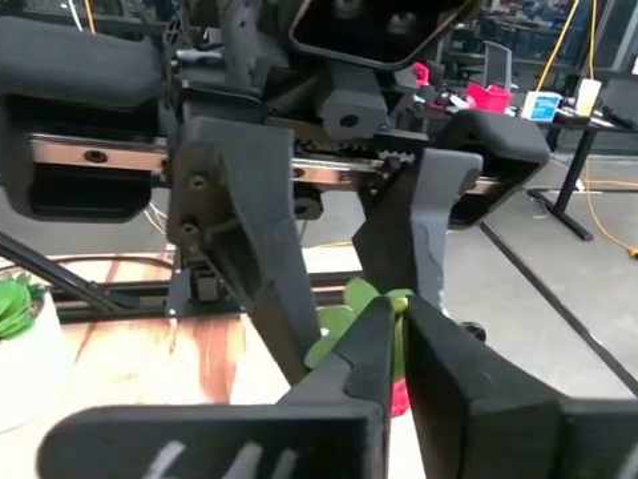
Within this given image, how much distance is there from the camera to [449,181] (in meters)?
0.155

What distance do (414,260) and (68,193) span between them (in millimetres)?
119

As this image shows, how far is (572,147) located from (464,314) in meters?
3.340

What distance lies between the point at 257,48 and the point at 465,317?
2.215 m

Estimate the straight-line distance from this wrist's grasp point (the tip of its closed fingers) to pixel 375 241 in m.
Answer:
0.060

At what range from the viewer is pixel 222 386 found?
608 millimetres

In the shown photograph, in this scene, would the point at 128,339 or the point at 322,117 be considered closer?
the point at 322,117

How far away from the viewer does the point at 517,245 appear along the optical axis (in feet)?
9.378

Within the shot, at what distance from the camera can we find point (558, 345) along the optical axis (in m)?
2.029

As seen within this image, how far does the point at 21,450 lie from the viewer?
0.516m

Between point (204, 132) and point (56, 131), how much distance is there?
0.149 feet

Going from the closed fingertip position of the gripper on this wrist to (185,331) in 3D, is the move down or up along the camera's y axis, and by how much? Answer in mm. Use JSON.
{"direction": "down", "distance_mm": 125}

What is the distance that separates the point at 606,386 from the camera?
181.4cm

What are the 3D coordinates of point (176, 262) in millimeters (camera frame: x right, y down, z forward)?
(-259, 43, 820)

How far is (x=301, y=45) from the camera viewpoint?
0.438 ft

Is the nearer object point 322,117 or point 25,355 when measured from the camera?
point 322,117

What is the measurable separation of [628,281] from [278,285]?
3.168 meters

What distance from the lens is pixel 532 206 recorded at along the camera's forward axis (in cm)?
344.8

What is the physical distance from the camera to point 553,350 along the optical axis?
1.997 m

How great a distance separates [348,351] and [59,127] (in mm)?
112

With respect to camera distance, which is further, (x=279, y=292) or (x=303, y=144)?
(x=303, y=144)

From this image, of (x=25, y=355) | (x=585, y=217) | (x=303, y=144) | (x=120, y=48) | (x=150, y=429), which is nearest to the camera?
(x=150, y=429)

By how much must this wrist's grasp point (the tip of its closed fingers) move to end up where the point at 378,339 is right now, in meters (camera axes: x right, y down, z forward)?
(-0.010, 0.000, -0.029)

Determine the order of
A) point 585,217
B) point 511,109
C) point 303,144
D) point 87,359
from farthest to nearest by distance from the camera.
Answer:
point 585,217, point 511,109, point 87,359, point 303,144

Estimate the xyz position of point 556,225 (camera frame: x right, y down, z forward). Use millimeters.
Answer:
(1842, -108, 3191)

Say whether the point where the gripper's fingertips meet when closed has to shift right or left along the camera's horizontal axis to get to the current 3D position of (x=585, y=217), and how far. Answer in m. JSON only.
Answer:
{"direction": "right", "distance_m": 2.162}

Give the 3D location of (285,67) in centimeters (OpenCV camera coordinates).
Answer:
(-1.0, -5.3, 13.5)
